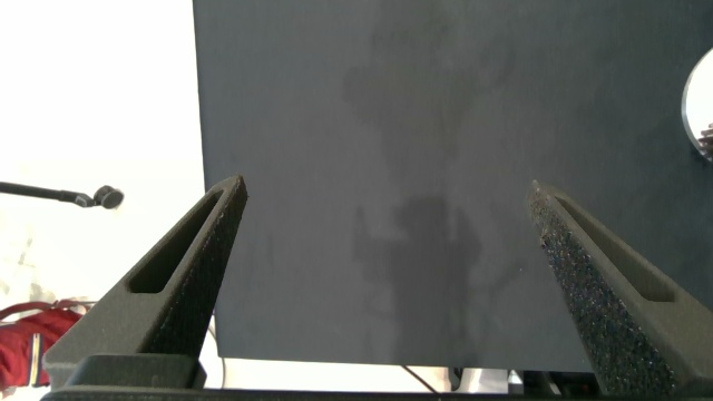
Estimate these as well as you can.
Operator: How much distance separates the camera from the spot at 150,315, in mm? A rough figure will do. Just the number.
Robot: 72
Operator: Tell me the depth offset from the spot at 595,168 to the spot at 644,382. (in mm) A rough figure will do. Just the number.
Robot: -283
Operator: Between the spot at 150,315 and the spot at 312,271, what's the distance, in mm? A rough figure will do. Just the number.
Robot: 348
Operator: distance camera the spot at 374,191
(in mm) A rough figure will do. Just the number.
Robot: 396
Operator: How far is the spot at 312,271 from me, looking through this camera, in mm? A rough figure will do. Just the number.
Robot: 415
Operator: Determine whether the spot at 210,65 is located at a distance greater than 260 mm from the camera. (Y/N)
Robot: Y.
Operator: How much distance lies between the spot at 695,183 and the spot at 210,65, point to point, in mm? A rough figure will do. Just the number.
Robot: 520
